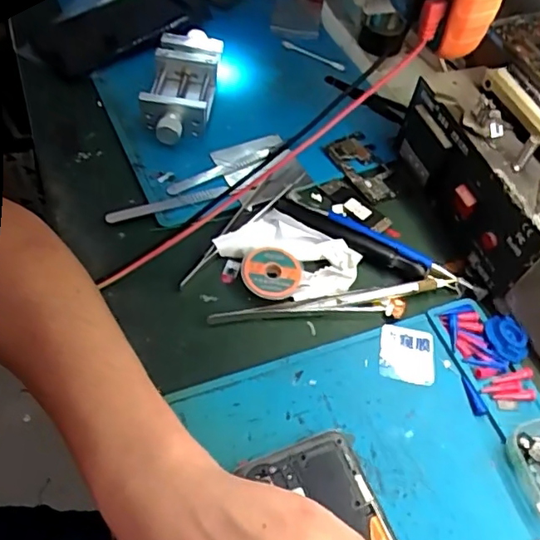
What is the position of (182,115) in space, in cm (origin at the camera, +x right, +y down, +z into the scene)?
(-7.4, -13.0, 46.9)

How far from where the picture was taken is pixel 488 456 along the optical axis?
34.7cm

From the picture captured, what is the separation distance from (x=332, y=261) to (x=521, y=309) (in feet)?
0.453

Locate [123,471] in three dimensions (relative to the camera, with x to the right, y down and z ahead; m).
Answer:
(-0.069, 0.095, 0.262)

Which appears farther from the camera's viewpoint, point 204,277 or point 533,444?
point 204,277

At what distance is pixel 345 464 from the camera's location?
0.326 meters

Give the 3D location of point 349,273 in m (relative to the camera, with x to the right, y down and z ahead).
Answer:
(0.057, 0.003, 0.402)

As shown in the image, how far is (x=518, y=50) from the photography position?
40.7 cm

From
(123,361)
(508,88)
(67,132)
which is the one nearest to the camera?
(123,361)

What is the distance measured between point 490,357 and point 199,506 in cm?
22.7

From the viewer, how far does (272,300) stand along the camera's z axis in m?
0.391

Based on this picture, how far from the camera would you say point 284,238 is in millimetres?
433

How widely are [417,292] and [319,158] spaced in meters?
0.153

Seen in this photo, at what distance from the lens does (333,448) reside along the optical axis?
0.331 meters

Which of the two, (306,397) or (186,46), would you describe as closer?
(306,397)

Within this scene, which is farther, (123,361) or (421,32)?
(421,32)

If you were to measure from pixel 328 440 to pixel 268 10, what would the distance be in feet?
1.608

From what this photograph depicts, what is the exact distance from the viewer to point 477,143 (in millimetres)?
390

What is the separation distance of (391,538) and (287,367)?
0.117 metres

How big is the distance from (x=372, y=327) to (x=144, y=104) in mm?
262

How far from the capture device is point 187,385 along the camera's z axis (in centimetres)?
35.7

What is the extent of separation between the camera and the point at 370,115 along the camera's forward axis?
52.3 cm

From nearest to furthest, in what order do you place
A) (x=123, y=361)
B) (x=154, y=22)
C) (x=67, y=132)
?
(x=123, y=361) → (x=67, y=132) → (x=154, y=22)
